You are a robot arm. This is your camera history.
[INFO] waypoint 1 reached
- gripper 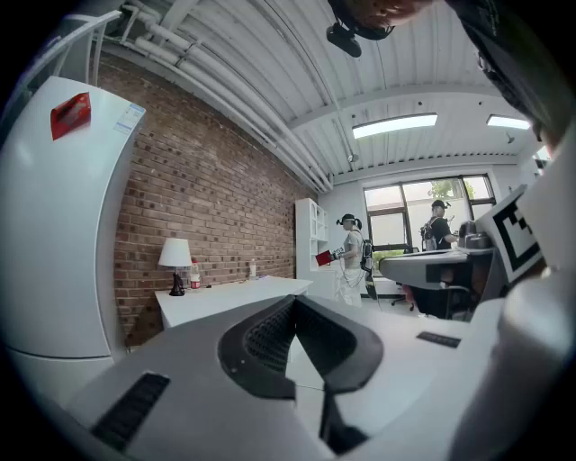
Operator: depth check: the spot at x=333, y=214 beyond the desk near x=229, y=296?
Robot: Yep.
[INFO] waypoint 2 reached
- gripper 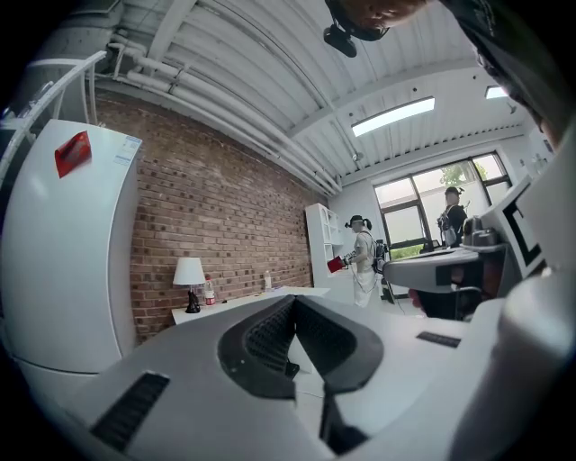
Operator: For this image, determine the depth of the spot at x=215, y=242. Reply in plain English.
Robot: Close to 3.5 ft.
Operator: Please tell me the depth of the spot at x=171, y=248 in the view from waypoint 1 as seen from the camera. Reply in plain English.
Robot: It's 2.1 ft away.
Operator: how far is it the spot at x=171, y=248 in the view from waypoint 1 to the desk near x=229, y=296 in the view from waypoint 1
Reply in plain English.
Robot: Roughly 1.5 ft in a straight line.
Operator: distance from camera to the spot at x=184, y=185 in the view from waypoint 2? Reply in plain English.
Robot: Roughly 3.0 ft from the viewpoint.
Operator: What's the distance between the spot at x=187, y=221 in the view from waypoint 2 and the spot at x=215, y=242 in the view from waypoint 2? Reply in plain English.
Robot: Best guess: 0.9 ft.
